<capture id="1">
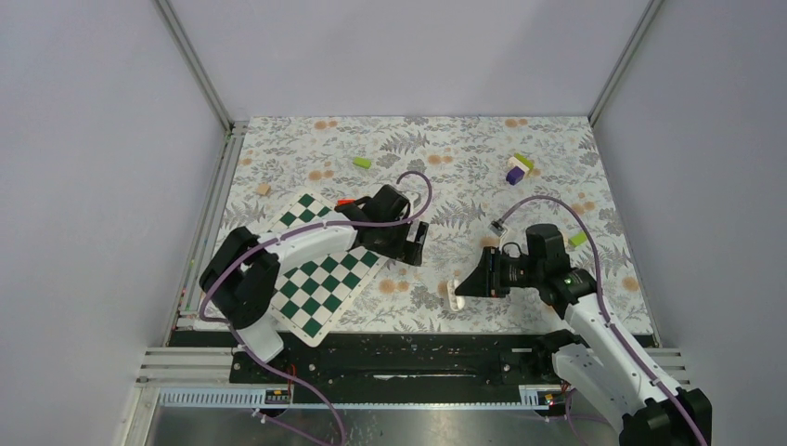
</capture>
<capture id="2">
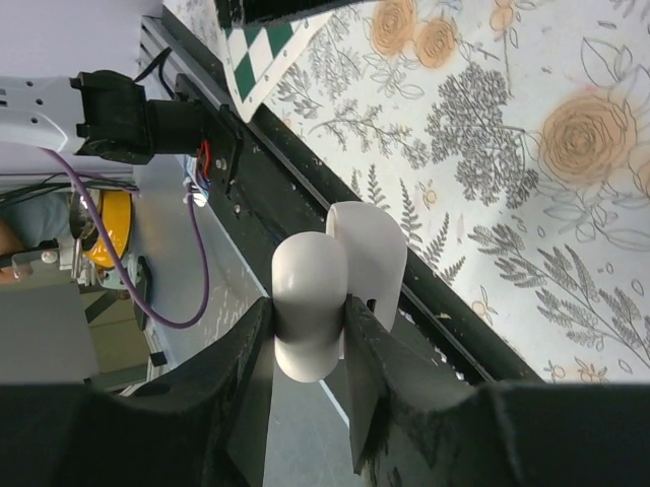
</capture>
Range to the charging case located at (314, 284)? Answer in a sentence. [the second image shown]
The depth of the charging case located at (314, 284) is 12.8 cm.

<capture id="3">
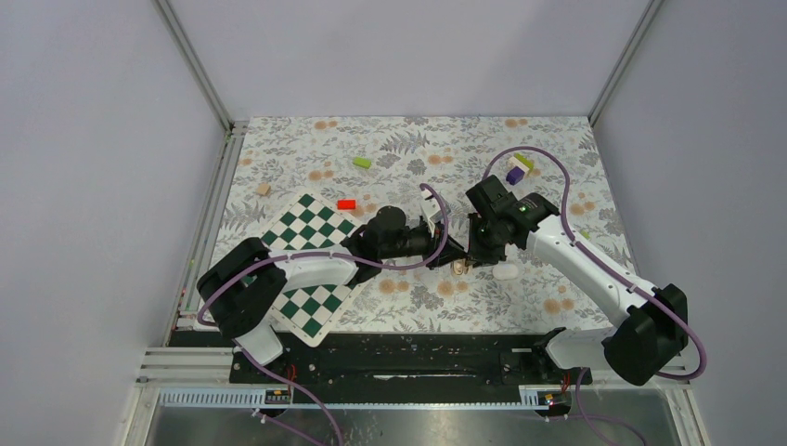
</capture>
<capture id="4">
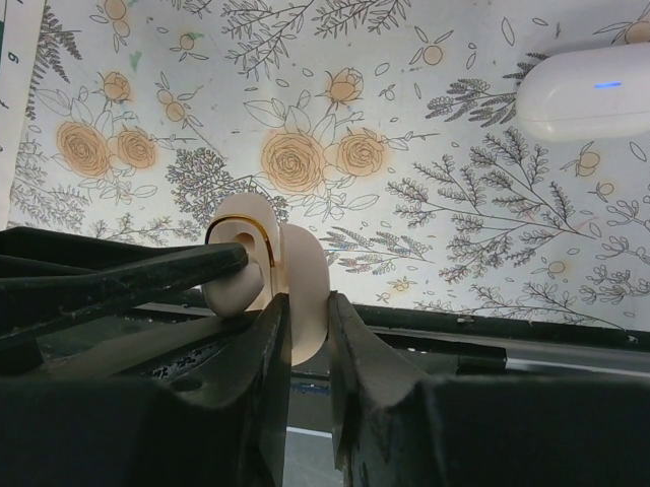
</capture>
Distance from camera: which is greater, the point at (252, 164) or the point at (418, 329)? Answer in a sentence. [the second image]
Ranking the point at (252, 164) and the point at (418, 329) by depth, the farther comes out as the point at (252, 164).

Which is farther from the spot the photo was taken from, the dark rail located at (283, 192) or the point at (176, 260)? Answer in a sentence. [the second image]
Between the dark rail located at (283, 192) and the point at (176, 260), the one lying at greater depth is the point at (176, 260).

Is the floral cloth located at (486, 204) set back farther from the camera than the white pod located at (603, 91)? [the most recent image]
yep

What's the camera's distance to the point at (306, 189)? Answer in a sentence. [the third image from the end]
From the lens, the point at (306, 189) is about 38.4 cm away.

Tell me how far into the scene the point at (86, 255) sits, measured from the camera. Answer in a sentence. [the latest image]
The distance between the lens and the point at (86, 255) is 12.9 cm.

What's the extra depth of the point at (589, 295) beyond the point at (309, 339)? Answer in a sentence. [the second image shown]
The depth offset of the point at (589, 295) relative to the point at (309, 339) is 7.1 cm.

